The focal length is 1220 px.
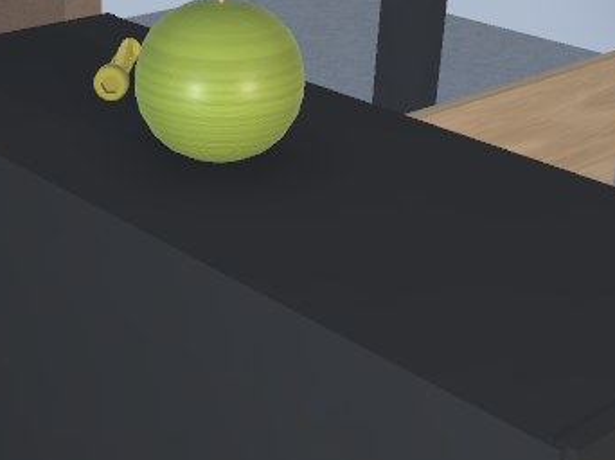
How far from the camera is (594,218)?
55.0cm

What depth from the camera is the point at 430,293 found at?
18.69 inches

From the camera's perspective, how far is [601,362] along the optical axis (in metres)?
0.433

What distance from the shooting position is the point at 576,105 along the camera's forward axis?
1.582m

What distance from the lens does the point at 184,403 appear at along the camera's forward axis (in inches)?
20.68

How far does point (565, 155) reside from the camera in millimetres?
1605

